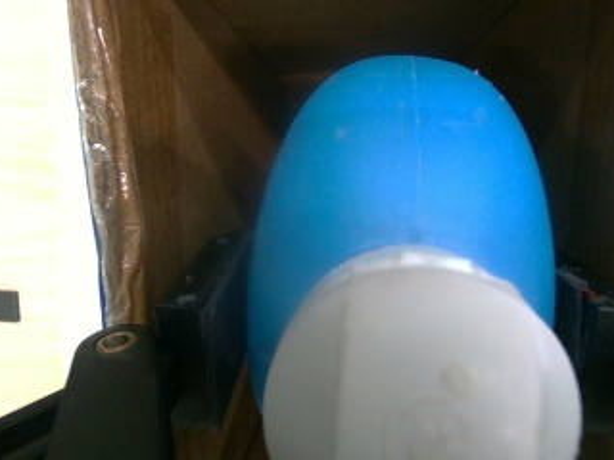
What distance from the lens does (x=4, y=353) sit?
10.89 inches

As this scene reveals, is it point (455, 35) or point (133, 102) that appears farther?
point (455, 35)

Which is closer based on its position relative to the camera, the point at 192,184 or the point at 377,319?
the point at 377,319

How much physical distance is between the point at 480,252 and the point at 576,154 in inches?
1.42

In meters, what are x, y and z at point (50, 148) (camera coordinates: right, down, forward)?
(-0.152, -0.048, 0.254)

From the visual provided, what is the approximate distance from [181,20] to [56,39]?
0.19m

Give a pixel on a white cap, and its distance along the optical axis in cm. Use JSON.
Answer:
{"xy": [419, 361], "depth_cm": 5.0}

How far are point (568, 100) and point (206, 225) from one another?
91 millimetres

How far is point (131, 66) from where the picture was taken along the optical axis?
7.8 centimetres

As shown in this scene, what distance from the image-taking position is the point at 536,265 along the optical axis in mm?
70

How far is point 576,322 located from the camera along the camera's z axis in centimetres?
6.7

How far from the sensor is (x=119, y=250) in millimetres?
78

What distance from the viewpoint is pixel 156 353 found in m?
0.06

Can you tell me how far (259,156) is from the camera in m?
0.17

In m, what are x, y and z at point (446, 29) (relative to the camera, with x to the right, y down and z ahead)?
(0.047, -0.068, 0.137)

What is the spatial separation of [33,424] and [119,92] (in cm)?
5.4

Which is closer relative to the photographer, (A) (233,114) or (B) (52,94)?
(A) (233,114)

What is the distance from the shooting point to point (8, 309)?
271 mm
